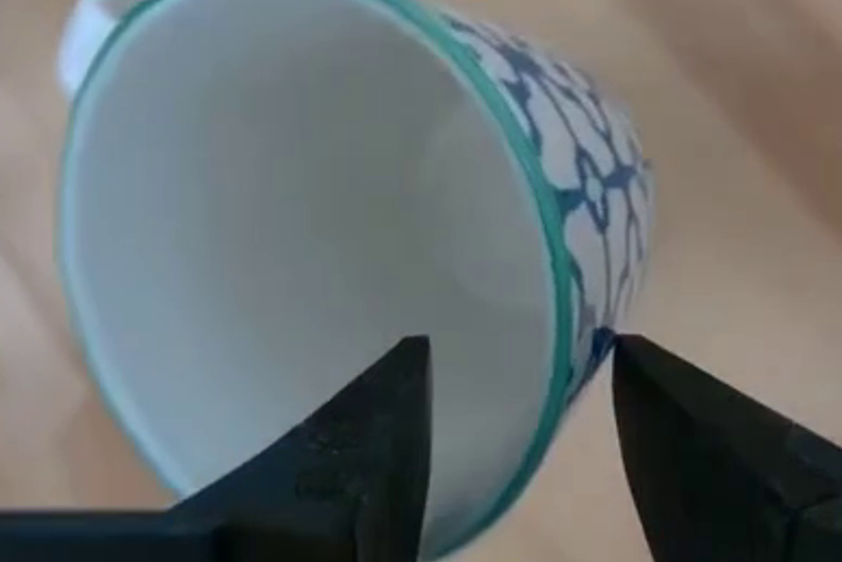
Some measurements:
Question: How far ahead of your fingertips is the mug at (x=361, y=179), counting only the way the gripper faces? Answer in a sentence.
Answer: Looking down the gripper's axis, the fingertips are behind the mug at (x=361, y=179) by 6 centimeters.

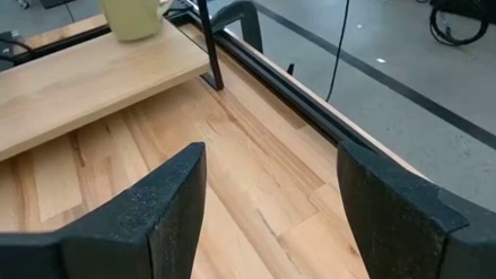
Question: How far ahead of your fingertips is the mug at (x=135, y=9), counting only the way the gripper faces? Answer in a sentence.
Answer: Looking down the gripper's axis, the fingertips are behind the mug at (x=135, y=9) by 41 centimeters.

